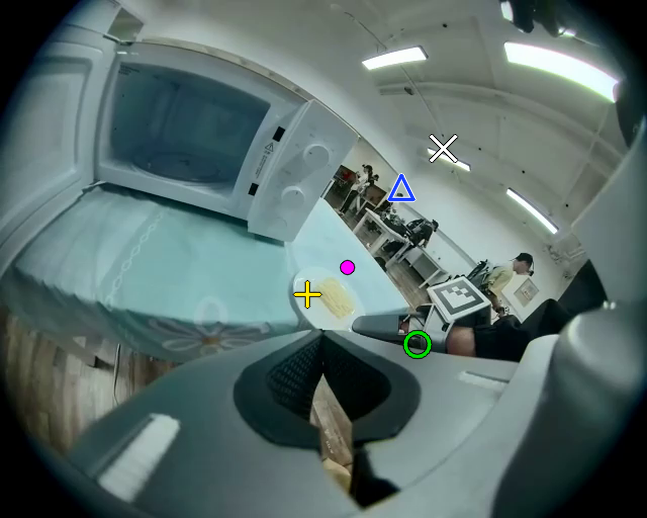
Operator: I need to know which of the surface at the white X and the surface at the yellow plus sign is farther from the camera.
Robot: The surface at the white X
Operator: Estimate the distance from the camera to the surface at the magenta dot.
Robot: 1.3 feet
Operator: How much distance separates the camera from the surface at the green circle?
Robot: 0.5 feet
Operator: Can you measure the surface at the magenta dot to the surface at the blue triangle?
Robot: 18.1 feet
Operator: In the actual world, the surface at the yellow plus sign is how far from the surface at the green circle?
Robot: 0.6 feet
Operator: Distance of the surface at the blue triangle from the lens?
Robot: 15.2 feet
